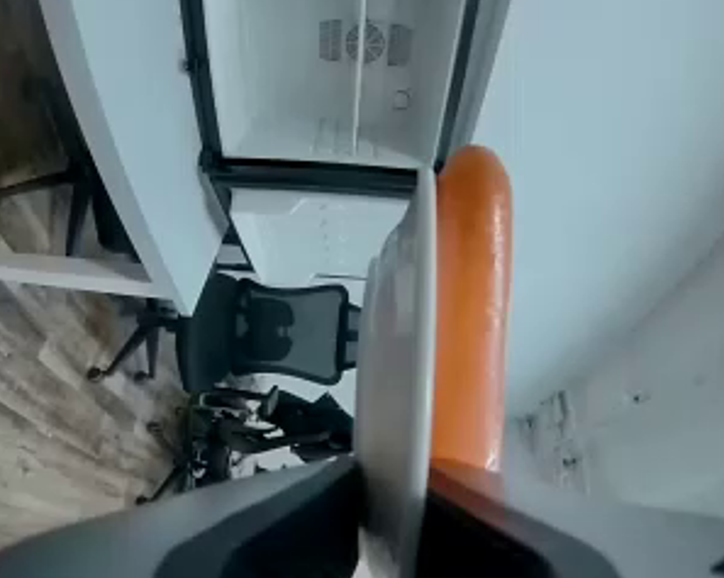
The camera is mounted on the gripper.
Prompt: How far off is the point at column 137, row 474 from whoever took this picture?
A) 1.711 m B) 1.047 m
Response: A

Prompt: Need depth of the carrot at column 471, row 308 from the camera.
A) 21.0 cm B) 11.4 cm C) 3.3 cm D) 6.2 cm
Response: B

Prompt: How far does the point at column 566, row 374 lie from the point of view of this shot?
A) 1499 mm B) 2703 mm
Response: B

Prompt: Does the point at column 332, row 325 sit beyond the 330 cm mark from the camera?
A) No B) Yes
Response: A

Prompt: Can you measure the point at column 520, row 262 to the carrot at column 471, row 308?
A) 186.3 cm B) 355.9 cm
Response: A

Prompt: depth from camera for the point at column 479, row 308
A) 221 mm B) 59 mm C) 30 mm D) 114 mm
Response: D

